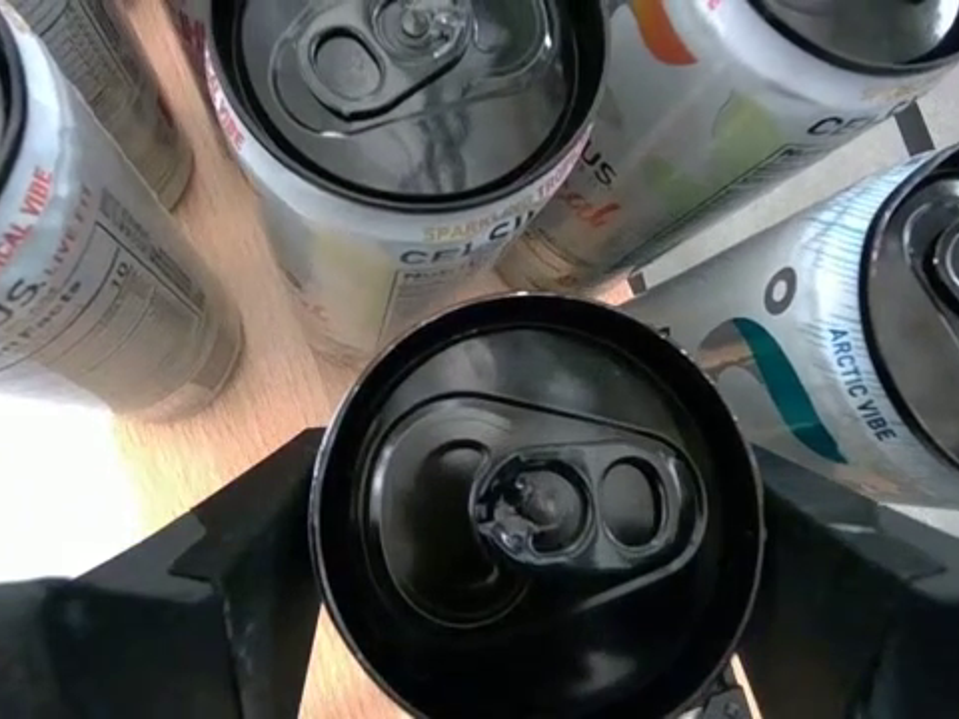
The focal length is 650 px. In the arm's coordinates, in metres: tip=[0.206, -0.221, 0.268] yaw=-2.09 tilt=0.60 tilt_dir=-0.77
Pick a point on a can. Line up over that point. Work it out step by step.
Can: pixel (536, 502)
Spot straight below the gripper: (504, 469)
Offset right in the image ≈ -0.005 m (measured parallel to the ground, though from here the point appears right of the landing spot)
Offset up in the image ≈ -0.005 m
Image right, in the arm's axes = (cos(yaw), sin(yaw)) = (cos(-2.09), sin(-2.09)) = (-0.496, -0.868)
Image up, in the arm's axes = (-sin(yaw), cos(yaw)) = (0.868, -0.496)
Move = offset right × image right + offset up × image up = -0.005 × (-0.496, -0.868) + (-0.005) × (0.868, -0.496) = (-0.002, 0.007) m
Goal = tip + move = (0.206, -0.221) + (-0.002, 0.007) = (0.204, -0.214) m
Distance to move = √((-0.002)² + 0.007²) = 0.007 m
Already lined up (within 0.02 m)? 0.007 < 0.02, so yes
